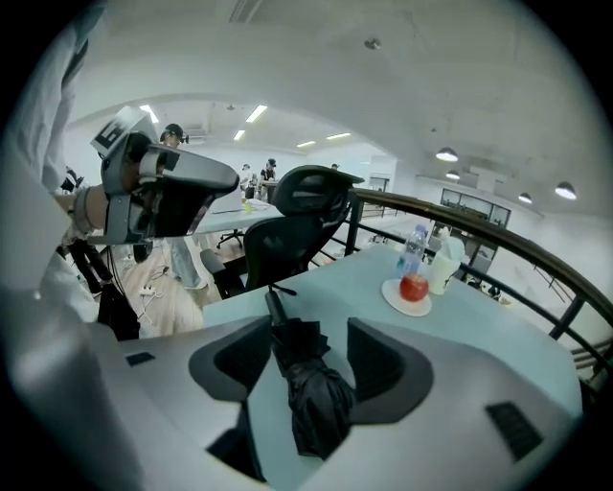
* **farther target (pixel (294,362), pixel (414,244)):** pixel (414,244)
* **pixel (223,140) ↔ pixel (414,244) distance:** 6660 mm
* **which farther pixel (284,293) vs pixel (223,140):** pixel (223,140)
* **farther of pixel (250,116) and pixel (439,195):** pixel (439,195)
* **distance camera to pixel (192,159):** 105 mm
